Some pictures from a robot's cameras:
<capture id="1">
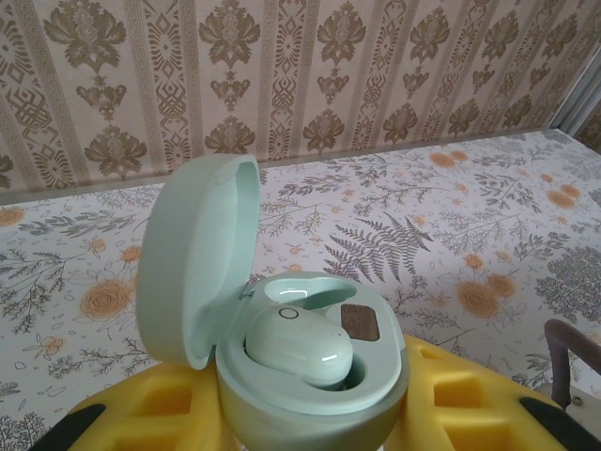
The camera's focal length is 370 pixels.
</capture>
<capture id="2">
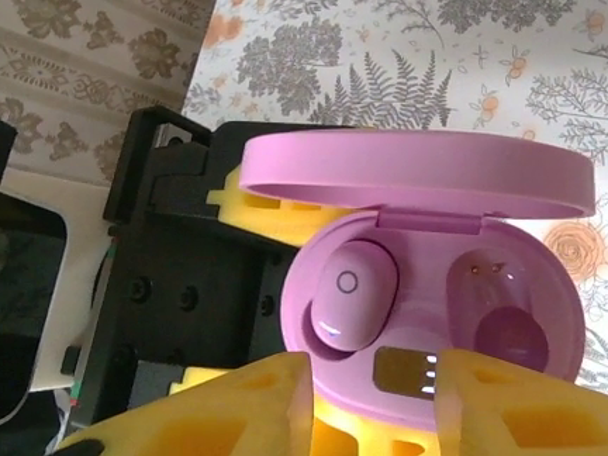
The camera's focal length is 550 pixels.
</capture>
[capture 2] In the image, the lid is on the right.
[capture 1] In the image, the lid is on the left.
